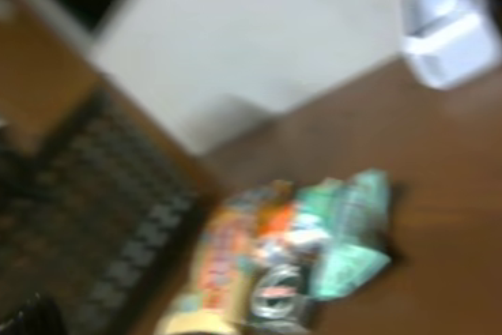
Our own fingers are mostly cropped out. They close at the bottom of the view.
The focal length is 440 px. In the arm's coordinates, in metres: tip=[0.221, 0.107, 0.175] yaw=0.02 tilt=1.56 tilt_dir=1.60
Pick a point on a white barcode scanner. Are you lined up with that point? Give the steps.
White barcode scanner: at (450, 27)
Spot straight below the gripper: below the picture
Error right in the picture ≈ 0.130 m
Error up in the picture ≈ 0.396 m
Picture right, in the arm's axes = (cos(yaw), sin(yaw)) = (cos(0.02), sin(0.02)) = (1.000, 0.020)
Picture up, in the arm's axes = (-sin(yaw), cos(yaw)) = (-0.020, 1.000)
Move = error right · picture right + error up · picture up = 0.130 · (1.000, 0.020) + 0.396 · (-0.020, 1.000) = (0.122, 0.399) m
Goal = tip + move = (0.221, 0.107) + (0.122, 0.399) = (0.343, 0.506) m
Distance to move = √(0.122² + 0.399²) = 0.417 m
Lined up (within 0.02 m)? 0.417 ≥ 0.02, so no
